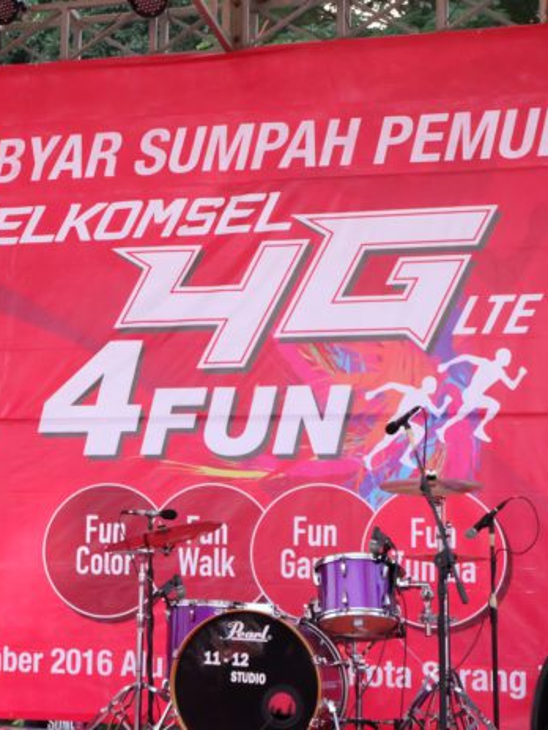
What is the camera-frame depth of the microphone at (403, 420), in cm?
595.0
